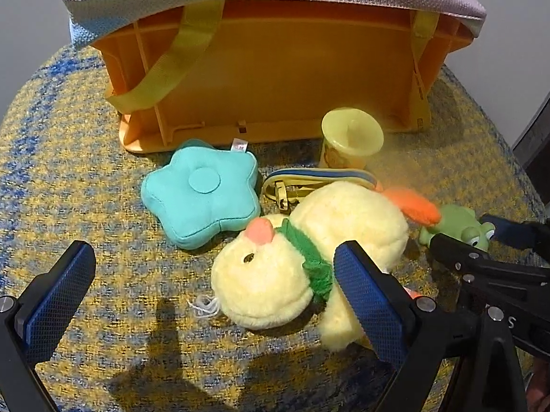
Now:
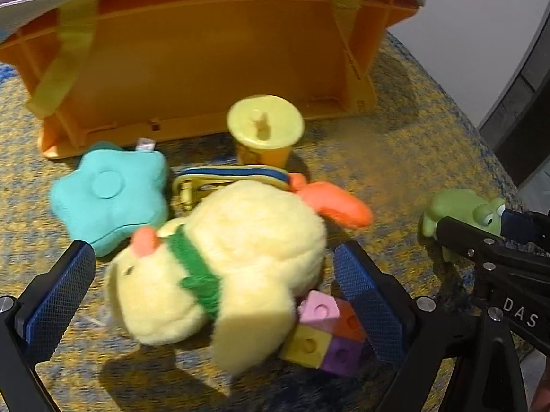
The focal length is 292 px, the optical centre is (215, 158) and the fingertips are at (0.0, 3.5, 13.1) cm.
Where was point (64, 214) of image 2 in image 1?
[159, 207]
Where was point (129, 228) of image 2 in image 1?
[226, 222]
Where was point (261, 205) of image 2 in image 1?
[362, 201]
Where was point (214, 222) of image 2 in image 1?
[325, 215]
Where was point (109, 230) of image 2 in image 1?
[208, 223]
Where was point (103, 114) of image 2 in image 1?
[193, 113]
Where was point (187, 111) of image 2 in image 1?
[272, 117]
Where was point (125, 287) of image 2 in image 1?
[245, 272]
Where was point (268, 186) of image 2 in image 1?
[360, 187]
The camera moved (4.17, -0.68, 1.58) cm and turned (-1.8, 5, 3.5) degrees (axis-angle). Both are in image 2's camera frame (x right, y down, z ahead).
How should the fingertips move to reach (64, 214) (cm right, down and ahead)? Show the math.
In image 1: (159, 207)
Lens distortion: too large to triangulate
Depth ≈ 15.7 cm
Right of the camera ≈ -9.1 cm
Down from the camera ≈ 3.4 cm
From the fingertips = (right, down, depth) − fingertips = (-9.1, 3.4, 15.7) − (0.0, 3.5, 13.1) = (-9.1, -0.1, 2.6) cm
Would the fingertips close on that exact spot? no
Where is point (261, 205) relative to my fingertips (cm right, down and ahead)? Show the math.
In image 1: (362, 201)
Lens distortion: too large to triangulate
Depth ≈ 11.7 cm
Right of the camera = (x − centre x) × depth ÷ focal length = (261 − 215) × 11.7 ÷ 292 = 1.8 cm
Down from the camera = (y − centre y) × depth ÷ focal length = (205 − 158) × 11.7 ÷ 292 = 1.9 cm
From the fingertips = (right, down, depth) − fingertips = (1.8, 1.9, 11.7) − (0.0, 3.5, 13.1) = (1.8, -1.6, -1.4) cm
Would the fingertips close on that exact spot? no
